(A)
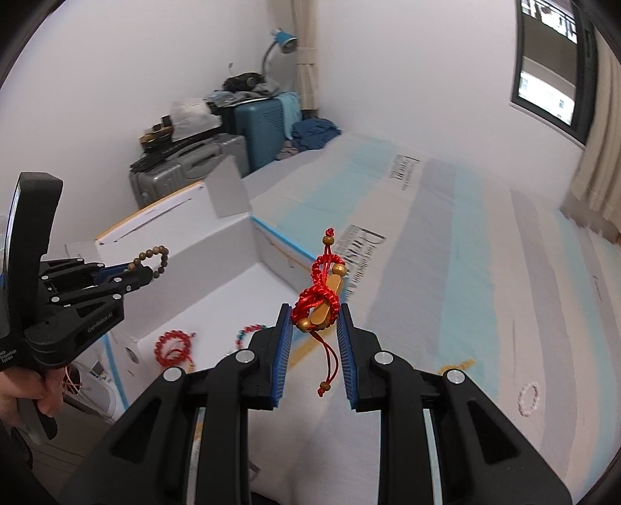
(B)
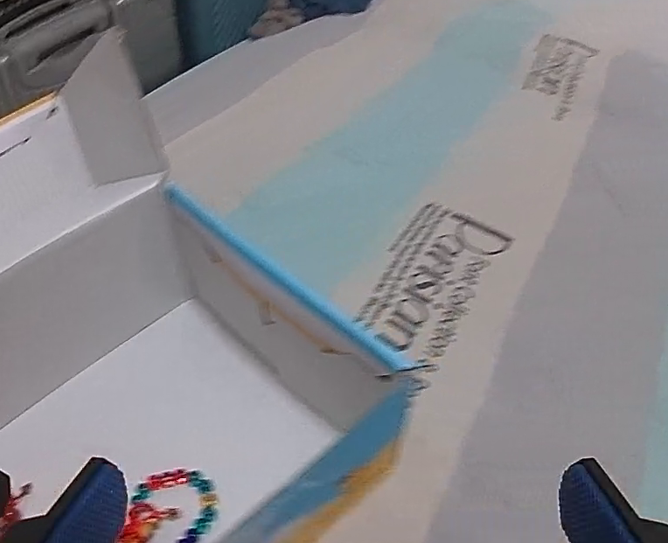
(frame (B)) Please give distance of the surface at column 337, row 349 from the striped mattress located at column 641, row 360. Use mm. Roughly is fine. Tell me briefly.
About 309 mm.
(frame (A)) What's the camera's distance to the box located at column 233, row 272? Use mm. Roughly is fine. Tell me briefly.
470 mm from the camera.
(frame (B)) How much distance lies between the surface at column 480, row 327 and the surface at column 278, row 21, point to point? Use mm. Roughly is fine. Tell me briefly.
779 mm
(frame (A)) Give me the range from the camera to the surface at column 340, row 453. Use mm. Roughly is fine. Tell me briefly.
243 mm.
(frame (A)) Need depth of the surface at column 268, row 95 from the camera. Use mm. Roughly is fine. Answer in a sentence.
It's roughly 909 mm from the lens.
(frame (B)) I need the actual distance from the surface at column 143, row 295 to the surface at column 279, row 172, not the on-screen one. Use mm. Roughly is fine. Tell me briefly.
About 248 mm, straight-line.
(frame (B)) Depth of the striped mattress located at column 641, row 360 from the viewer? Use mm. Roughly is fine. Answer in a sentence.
It's 430 mm away.
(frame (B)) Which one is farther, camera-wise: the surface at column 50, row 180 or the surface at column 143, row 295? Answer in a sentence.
The surface at column 50, row 180, it's more distant.
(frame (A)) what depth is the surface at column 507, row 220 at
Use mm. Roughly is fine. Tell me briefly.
Somewhere near 702 mm.
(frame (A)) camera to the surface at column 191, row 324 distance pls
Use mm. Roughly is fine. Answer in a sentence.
That's 389 mm.
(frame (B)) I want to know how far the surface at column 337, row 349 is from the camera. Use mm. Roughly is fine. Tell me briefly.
About 300 mm from the camera.
